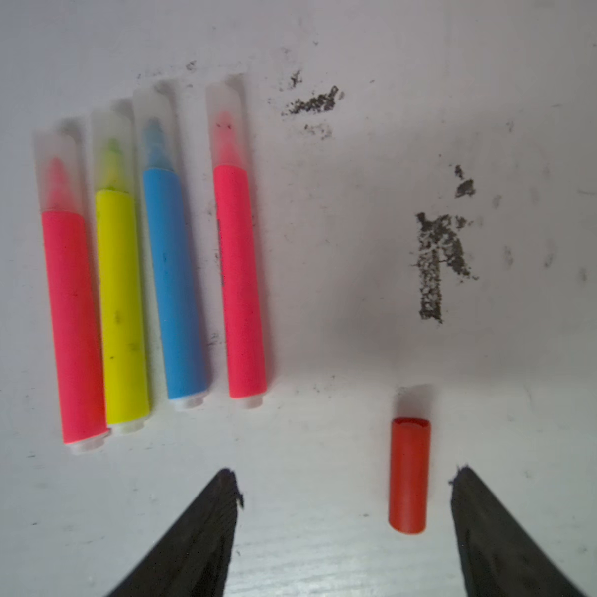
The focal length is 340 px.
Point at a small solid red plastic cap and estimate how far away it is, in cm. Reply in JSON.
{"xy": [409, 430], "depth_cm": 14.0}
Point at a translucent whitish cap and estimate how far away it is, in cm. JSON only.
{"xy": [223, 100], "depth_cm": 15.2}
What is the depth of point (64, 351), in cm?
14.1
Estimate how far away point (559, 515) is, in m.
0.14
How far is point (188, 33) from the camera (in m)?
0.16
